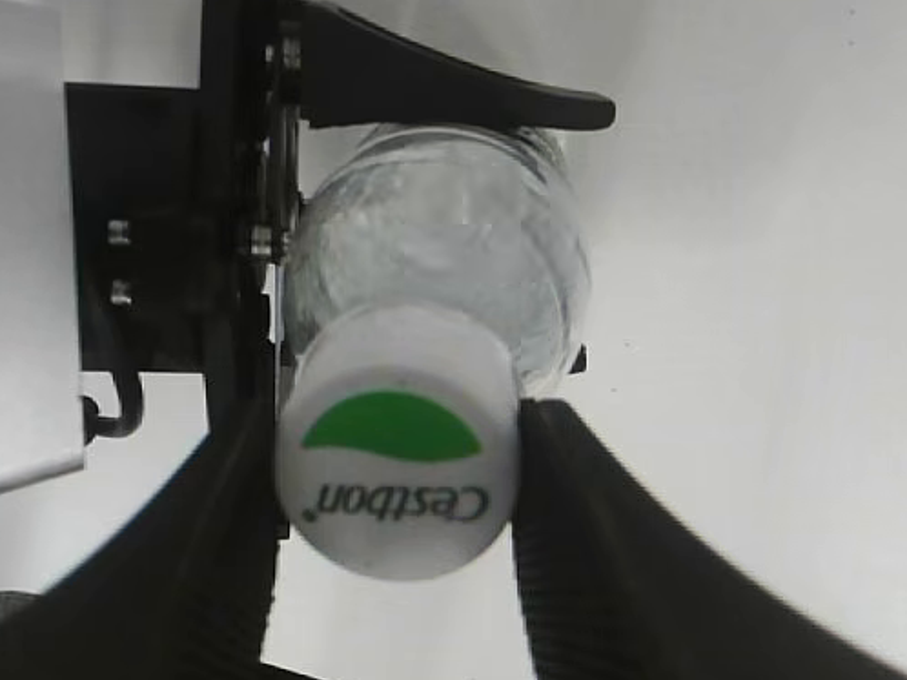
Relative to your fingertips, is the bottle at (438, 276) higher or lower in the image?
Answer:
higher
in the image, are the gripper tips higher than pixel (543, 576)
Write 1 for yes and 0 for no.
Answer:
1
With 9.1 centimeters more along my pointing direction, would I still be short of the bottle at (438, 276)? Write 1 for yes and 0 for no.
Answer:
0
